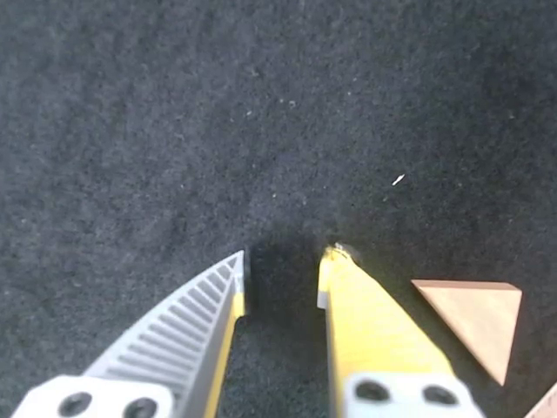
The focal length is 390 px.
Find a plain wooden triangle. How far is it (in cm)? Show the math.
Pixel: (474, 318)
Edge pixels: (456, 334), (513, 286)
Span in the image = √((513 − 456)² + (334 − 286)²) = 75 px
Physical span ≈ 2.4 cm
Depth = focal length × physical span / span in the image = 390 × 2.4 / 75 = 12.5 cm
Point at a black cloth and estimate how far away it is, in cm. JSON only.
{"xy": [262, 104], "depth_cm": 11.6}
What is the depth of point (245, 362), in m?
0.131
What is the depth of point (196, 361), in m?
0.081
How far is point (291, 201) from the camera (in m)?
0.122
